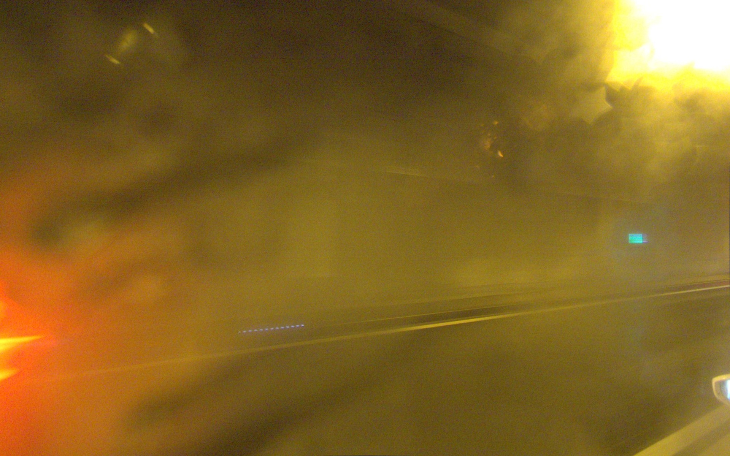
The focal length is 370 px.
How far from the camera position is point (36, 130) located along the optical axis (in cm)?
483

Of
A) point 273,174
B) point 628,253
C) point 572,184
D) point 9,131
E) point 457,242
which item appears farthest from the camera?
point 628,253

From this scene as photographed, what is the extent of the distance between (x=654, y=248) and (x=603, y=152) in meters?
4.97

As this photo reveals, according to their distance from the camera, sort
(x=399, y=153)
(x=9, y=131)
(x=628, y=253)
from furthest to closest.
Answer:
(x=628, y=253) → (x=399, y=153) → (x=9, y=131)

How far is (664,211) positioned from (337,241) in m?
13.5

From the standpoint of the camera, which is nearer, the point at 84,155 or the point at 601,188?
the point at 84,155

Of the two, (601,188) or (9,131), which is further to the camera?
(601,188)

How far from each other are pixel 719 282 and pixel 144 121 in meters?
16.6

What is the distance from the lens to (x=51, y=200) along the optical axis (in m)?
4.94

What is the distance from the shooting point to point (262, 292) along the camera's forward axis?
6.62 m

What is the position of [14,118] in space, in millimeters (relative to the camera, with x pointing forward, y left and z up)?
(4702, 4438, 1357)

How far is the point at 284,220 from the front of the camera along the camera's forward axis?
21.4 ft

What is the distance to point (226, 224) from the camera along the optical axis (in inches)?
246

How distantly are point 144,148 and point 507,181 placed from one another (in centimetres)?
782

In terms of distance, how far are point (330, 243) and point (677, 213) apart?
14.4 m

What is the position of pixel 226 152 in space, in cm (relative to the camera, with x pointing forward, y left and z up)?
(598, 225, 119)

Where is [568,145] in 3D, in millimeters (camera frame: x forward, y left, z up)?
(10305, -5524, 2254)

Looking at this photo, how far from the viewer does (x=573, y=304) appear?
8.12 meters

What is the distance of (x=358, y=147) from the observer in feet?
23.6

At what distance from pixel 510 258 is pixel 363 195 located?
173 inches

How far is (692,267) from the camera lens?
14.6 meters

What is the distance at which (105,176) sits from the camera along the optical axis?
5.23 m

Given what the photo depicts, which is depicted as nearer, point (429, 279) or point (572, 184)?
point (429, 279)
